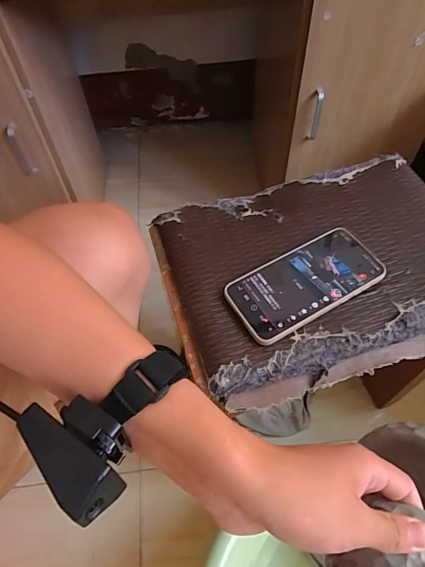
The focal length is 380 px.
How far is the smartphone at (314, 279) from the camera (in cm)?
40.5
